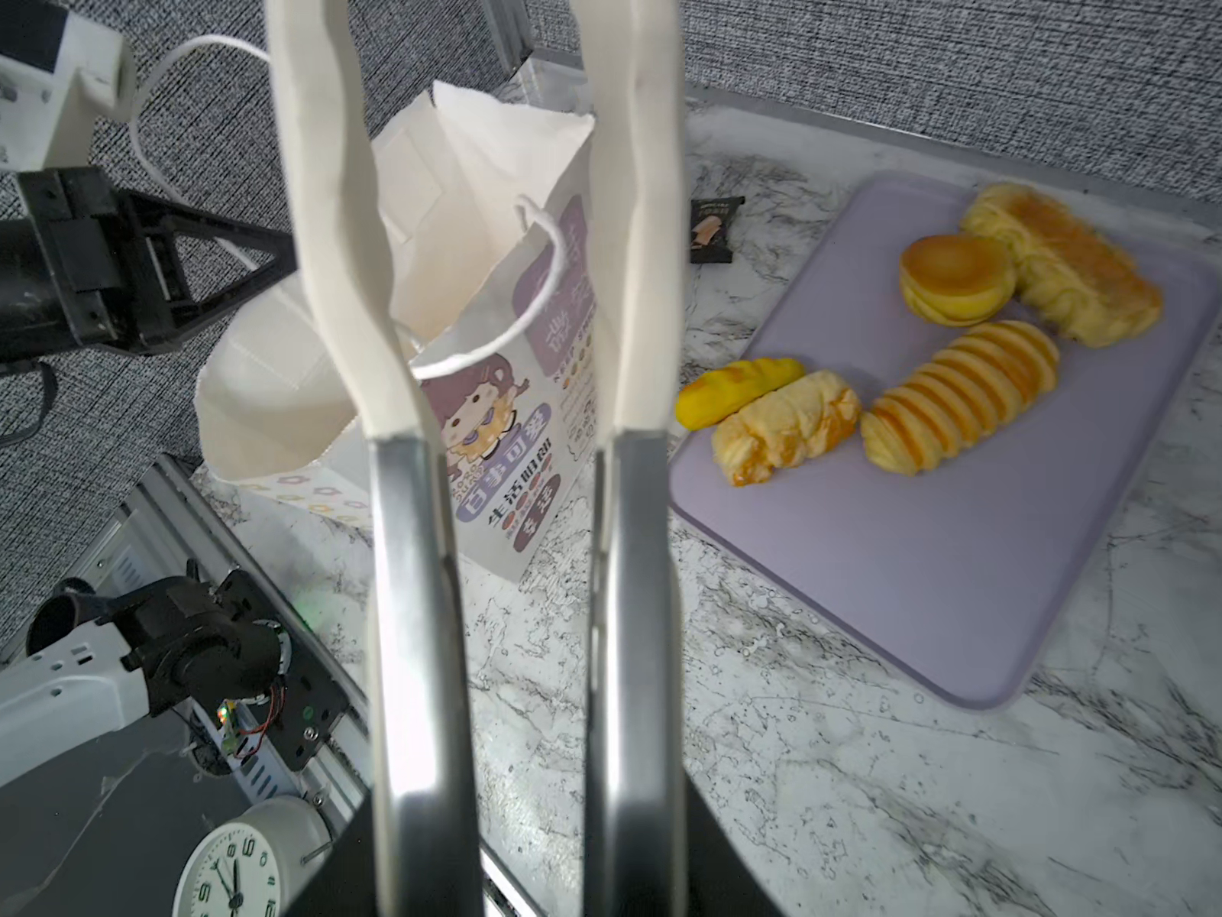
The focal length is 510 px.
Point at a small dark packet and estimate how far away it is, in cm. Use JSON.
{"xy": [712, 215], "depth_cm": 52.2}
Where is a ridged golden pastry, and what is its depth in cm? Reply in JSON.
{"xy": [1084, 284], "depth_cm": 37.4}
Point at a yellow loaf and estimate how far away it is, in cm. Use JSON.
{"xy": [737, 383], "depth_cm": 39.8}
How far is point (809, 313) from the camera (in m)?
0.473
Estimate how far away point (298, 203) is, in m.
0.065
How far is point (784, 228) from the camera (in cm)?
51.7
